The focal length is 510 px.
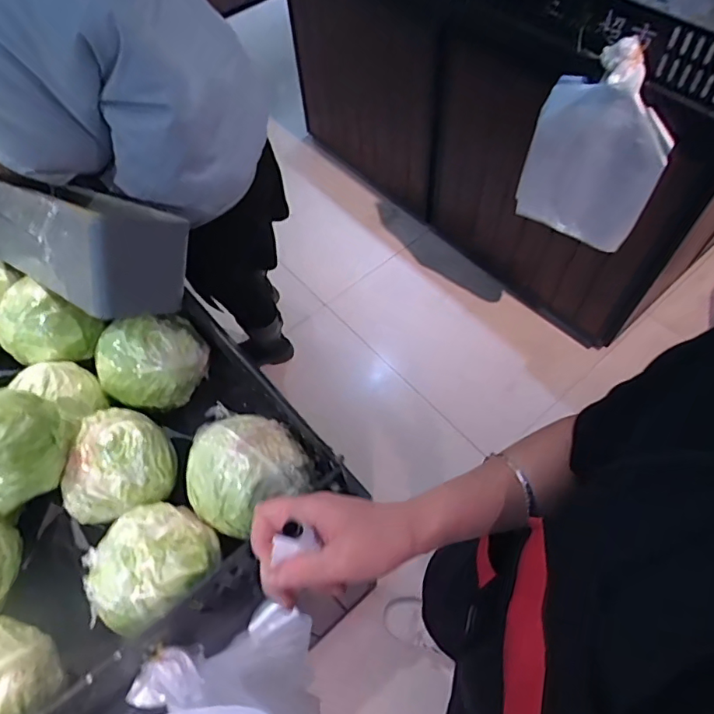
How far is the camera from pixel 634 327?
1.71 m

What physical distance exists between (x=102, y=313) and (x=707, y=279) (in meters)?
1.98

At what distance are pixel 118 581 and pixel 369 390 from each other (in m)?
1.20

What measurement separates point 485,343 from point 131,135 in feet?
4.12

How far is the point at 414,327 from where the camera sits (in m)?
1.75

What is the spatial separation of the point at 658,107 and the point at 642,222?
16.59 inches

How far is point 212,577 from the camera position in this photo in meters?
0.57

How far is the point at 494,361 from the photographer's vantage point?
67.24 inches

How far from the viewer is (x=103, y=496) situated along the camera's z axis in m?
0.61

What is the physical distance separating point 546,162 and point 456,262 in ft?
2.08

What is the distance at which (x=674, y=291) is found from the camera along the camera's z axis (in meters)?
1.79

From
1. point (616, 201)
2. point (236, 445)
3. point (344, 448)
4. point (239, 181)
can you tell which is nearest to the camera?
point (236, 445)

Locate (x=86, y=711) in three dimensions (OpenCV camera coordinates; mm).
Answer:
(-280, 367, 533)

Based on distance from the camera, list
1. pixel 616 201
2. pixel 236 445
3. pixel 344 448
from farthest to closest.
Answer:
pixel 344 448, pixel 616 201, pixel 236 445

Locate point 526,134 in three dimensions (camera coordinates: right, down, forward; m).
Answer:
(0.462, -0.606, 1.400)

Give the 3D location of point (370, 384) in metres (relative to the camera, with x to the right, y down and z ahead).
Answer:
(0.045, 0.091, 1.704)

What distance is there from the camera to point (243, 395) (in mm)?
783

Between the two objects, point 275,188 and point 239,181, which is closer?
point 239,181

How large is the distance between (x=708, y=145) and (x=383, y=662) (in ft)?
4.63

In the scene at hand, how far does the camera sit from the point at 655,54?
1.02m

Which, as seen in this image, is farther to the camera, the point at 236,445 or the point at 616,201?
the point at 616,201

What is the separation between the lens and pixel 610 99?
3.617 ft

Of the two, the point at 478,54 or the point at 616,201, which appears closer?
the point at 478,54
